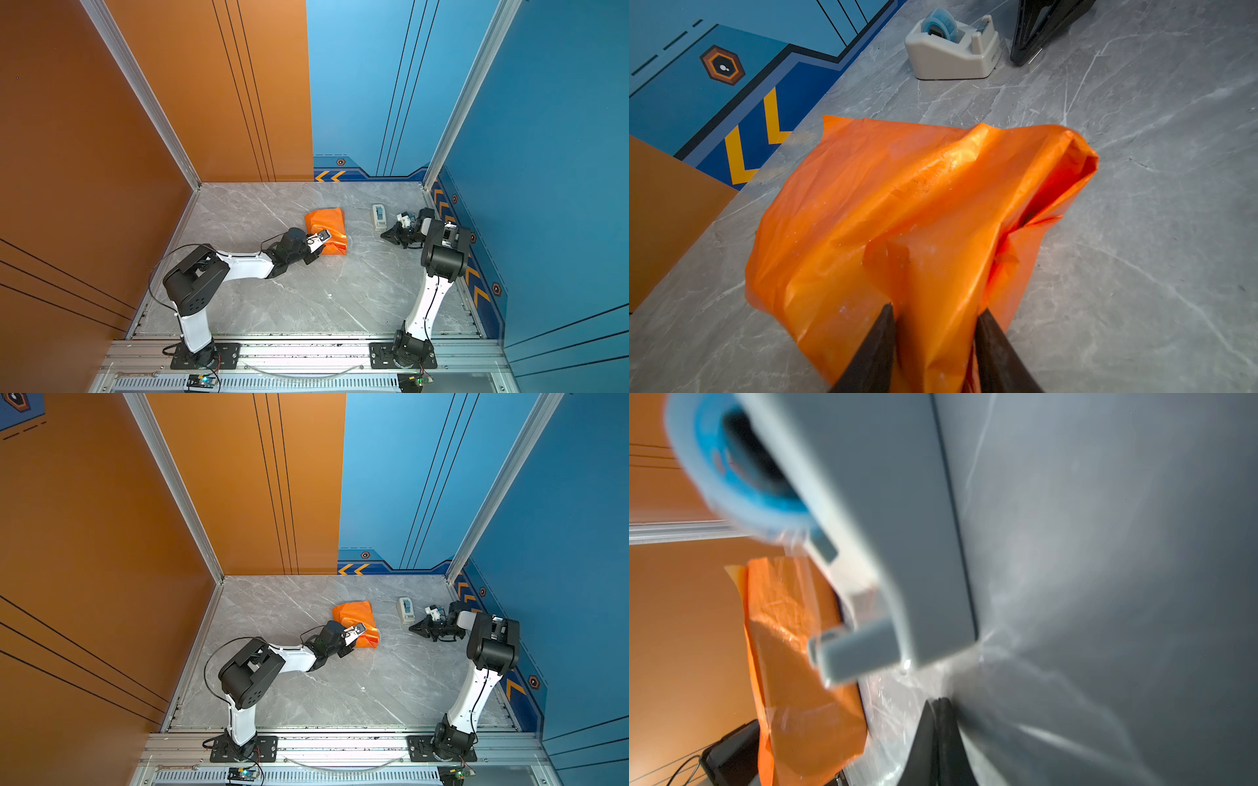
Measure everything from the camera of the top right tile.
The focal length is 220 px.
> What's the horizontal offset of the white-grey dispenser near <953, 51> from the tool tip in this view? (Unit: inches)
right by 0.9 in
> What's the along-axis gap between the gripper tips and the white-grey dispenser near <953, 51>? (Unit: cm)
24.7 cm
